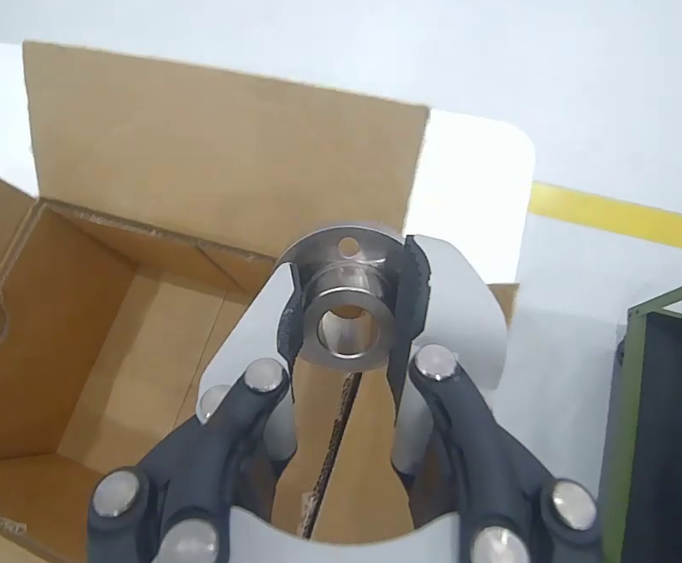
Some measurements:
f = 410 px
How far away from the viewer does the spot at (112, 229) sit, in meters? The depth is 0.358 meters.
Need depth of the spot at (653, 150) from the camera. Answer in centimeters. Roughly 113.3 centimeters from the viewpoint.
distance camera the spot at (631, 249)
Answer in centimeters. Looks like 105.6 centimeters.
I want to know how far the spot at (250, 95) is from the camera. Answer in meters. Somewhere near 0.259 meters.
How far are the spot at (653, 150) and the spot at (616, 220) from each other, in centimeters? Looks like 27.0 centimeters.
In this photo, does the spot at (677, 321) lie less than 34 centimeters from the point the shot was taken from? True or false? false
